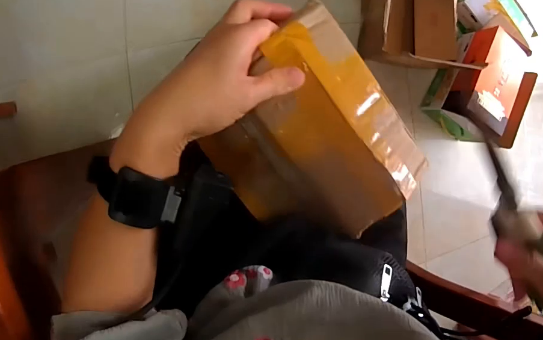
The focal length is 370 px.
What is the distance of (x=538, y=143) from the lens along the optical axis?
1311 mm

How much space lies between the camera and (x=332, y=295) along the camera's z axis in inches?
11.76

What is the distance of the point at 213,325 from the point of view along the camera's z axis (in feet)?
0.982

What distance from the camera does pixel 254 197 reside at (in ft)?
1.431

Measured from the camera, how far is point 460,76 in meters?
0.922

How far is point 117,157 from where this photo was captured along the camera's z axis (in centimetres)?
22.8

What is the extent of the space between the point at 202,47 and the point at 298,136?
105mm

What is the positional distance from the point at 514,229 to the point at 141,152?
25.7 centimetres

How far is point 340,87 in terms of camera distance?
0.290 meters

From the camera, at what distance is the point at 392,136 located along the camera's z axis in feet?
1.010

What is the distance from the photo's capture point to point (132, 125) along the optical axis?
9.02 inches

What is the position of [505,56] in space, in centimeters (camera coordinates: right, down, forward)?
(65.8, -33.6, 87.5)

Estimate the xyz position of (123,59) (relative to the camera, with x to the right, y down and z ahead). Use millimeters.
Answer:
(-380, -267, 846)

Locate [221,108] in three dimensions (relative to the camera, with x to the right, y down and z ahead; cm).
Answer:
(-3.3, -3.9, 23.7)
